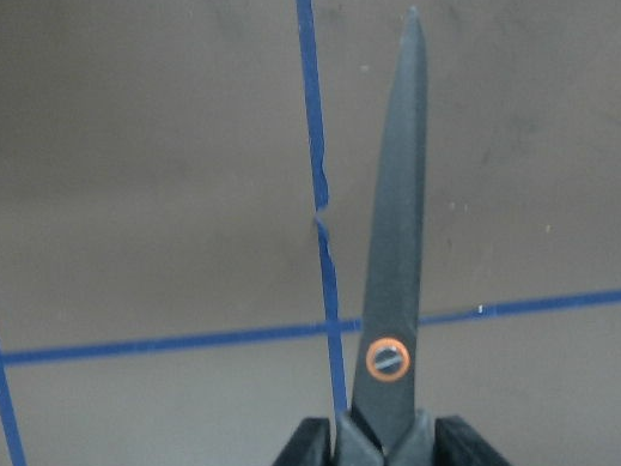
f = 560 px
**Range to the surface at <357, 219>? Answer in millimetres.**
approximately 382 mm

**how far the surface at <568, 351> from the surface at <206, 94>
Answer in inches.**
approximately 12.5 in

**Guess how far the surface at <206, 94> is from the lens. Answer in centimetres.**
approximately 36.7 cm

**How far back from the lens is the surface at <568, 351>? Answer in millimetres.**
approximately 402 mm

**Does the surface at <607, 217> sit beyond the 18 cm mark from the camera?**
yes

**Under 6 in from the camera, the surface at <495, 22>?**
no

